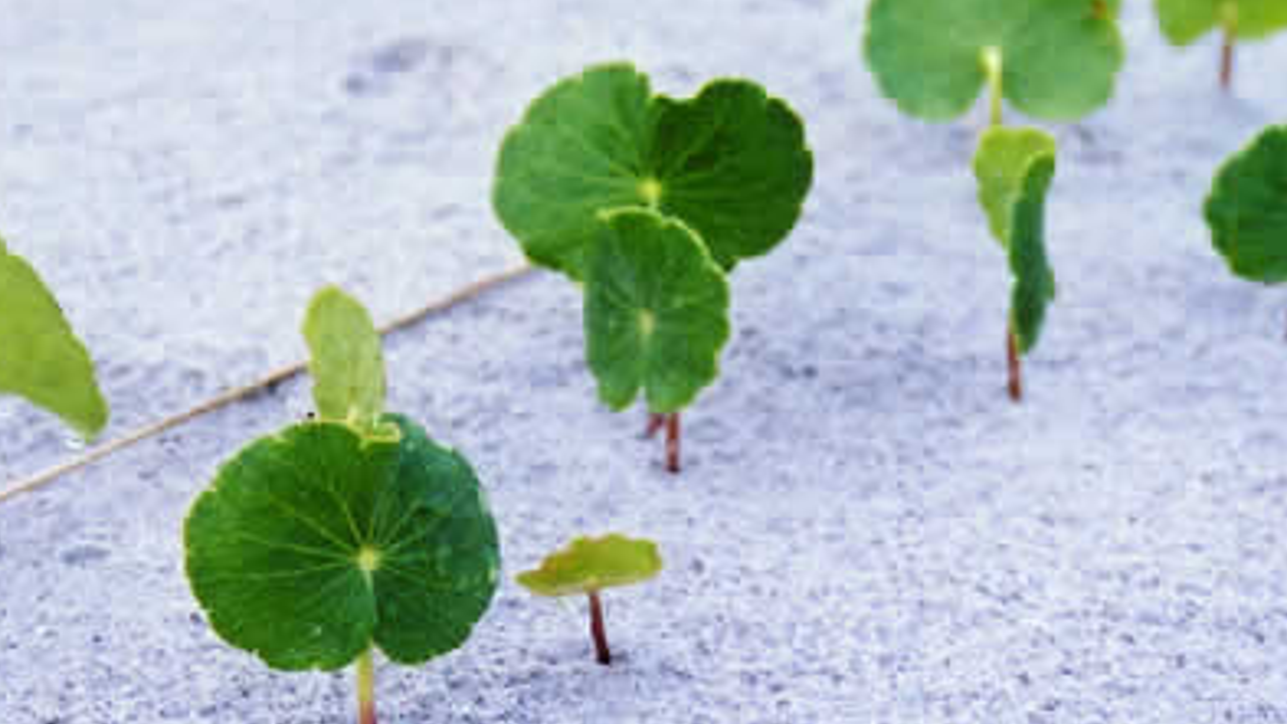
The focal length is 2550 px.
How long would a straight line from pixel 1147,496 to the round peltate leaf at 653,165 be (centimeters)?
8.3 centimeters
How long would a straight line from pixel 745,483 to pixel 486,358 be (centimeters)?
4.7 centimeters
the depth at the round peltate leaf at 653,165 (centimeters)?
35.2 centimeters
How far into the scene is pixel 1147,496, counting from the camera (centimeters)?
35.5 centimeters
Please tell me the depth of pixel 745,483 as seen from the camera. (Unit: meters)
0.357 meters
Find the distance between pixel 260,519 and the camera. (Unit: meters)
0.296 meters
